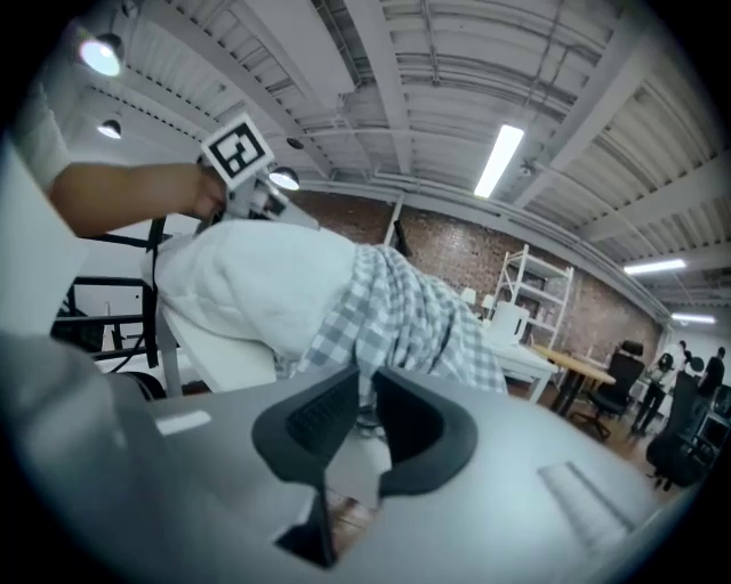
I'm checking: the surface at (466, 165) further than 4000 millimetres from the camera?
nope

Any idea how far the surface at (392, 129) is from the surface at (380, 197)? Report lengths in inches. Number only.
60.1

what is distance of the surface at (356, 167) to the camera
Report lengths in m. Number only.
3.209

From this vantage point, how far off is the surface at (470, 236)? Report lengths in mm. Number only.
2704

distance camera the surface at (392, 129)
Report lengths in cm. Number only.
167.0

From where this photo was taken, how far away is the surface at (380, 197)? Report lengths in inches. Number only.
125.3

